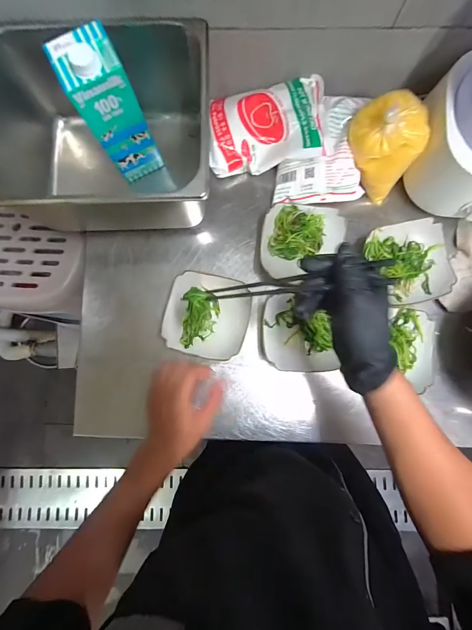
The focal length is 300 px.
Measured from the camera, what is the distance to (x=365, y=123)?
459mm

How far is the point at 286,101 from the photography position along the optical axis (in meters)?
0.492

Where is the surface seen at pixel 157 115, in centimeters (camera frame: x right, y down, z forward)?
(-14.4, -36.4, 55.2)

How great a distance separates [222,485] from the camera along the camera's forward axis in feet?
1.313

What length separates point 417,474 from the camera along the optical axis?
0.958 ft

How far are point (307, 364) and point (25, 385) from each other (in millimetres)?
1300

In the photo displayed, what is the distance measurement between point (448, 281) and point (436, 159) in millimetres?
194

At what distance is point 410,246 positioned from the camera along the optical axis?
524mm

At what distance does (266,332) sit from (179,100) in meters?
0.466

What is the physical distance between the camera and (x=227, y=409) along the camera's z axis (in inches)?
20.22

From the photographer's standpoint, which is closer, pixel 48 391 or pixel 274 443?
pixel 274 443

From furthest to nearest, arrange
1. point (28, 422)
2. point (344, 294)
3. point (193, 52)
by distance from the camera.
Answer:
point (28, 422) → point (193, 52) → point (344, 294)

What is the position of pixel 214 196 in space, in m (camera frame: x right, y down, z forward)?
(-0.040, -0.219, 0.557)

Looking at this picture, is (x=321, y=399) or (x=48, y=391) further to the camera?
(x=48, y=391)

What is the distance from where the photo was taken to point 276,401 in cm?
51.7

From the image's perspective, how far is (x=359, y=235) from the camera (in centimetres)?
54.6

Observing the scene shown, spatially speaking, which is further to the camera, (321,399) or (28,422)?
(28,422)

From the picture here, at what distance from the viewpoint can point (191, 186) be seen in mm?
384

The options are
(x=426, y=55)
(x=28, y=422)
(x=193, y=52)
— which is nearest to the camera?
(x=193, y=52)

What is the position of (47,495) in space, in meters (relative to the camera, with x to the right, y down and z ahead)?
(-0.810, 0.772, 1.293)

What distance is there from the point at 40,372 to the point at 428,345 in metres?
1.429

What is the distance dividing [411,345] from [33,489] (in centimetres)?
156.5

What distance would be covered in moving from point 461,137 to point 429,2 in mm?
177
